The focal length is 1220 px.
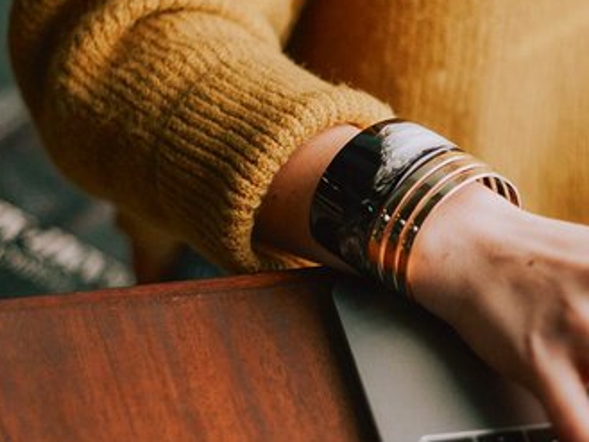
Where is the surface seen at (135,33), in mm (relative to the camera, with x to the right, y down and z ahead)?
(-87, -103, 684)

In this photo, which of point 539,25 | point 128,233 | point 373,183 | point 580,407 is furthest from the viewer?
point 128,233

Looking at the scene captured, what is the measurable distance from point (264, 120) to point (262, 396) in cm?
15

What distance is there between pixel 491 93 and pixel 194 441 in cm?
42

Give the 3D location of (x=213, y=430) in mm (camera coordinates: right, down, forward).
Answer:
(-32, 85, 507)

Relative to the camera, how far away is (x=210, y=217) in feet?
2.06

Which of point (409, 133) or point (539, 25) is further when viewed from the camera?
point (539, 25)

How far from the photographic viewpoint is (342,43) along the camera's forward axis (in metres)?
0.85

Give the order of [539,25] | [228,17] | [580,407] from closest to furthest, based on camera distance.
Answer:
[580,407]
[228,17]
[539,25]

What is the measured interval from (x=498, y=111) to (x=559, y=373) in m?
0.38

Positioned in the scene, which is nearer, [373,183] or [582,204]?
[373,183]

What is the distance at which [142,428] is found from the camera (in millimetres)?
507

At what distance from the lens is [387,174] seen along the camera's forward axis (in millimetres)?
588

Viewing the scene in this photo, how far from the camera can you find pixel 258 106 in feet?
2.02

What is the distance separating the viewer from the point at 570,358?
1.66ft

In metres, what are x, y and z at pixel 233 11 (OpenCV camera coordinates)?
(-0.03, -0.12, 0.70)

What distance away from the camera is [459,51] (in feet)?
2.68

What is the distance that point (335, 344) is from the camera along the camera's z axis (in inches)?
21.7

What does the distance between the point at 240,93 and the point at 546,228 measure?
0.56ft

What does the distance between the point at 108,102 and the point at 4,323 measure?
0.17m

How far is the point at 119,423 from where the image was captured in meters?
0.51

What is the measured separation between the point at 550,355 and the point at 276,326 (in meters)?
0.13
